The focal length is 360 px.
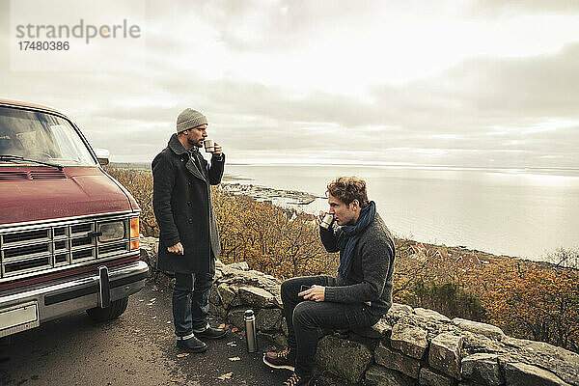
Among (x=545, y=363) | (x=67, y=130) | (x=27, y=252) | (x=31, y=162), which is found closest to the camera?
(x=545, y=363)

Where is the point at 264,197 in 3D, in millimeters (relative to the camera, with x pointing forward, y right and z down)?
(15836, -1090, 192)

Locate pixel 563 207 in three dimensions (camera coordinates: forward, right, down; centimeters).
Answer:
(5200, 3978, 218)

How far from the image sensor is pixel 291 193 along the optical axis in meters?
26.9

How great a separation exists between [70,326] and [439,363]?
3928mm

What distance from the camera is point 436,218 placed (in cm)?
4053

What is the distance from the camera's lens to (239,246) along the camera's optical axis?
9781 mm

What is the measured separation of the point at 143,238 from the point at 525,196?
282ft

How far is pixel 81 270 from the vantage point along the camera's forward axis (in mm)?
3291

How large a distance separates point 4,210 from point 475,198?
73288 mm

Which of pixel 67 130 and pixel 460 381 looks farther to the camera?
pixel 67 130

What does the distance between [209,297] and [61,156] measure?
2375 mm

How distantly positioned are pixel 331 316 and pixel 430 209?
4724cm

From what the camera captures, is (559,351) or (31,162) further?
(31,162)

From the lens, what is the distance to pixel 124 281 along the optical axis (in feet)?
11.5

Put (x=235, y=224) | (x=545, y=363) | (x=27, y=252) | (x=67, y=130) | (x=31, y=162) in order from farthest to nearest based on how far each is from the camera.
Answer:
(x=235, y=224) > (x=67, y=130) > (x=31, y=162) > (x=27, y=252) > (x=545, y=363)

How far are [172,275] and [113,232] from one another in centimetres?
210

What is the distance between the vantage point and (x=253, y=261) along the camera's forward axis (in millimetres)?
9477

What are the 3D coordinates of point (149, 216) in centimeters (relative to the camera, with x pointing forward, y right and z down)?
(996, -391, 66)

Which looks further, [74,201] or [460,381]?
[74,201]

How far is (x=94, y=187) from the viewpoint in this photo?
11.7ft

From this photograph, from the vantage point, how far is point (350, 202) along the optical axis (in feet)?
9.73

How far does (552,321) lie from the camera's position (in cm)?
717
